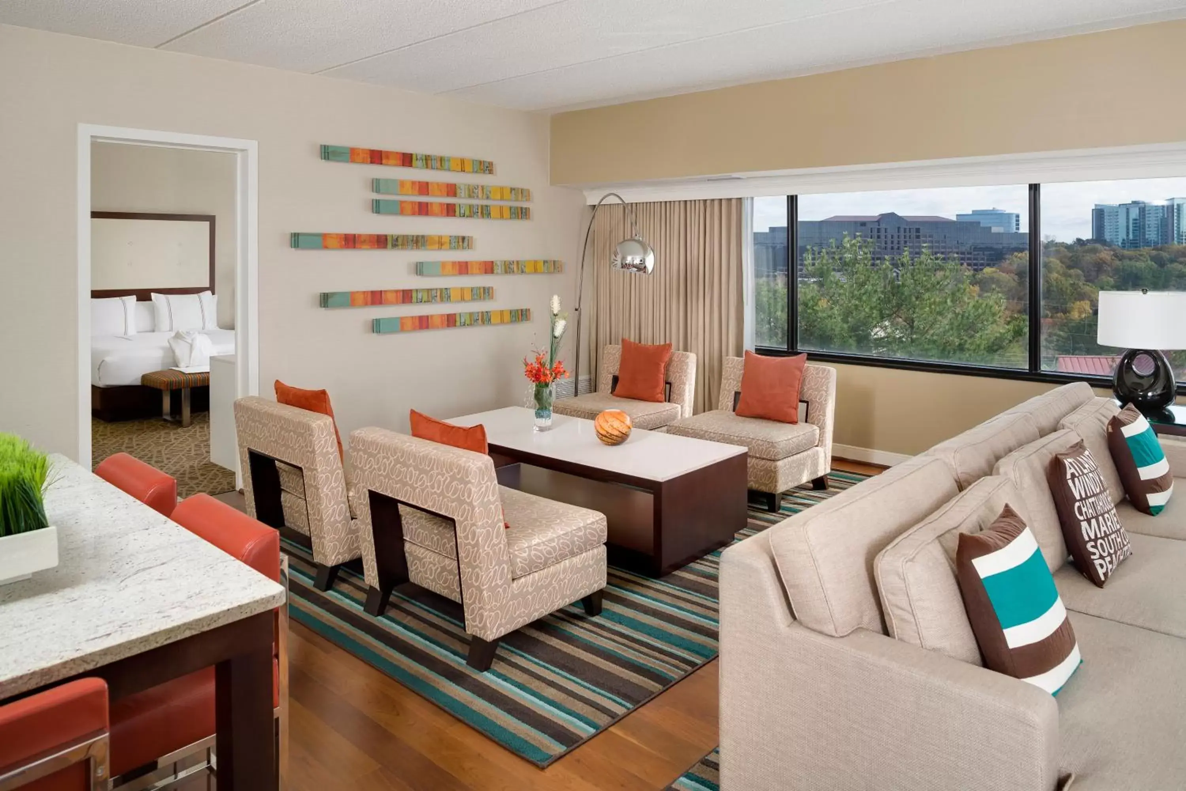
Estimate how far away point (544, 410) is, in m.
4.668
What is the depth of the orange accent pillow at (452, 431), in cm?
315.4
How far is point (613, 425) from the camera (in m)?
4.285
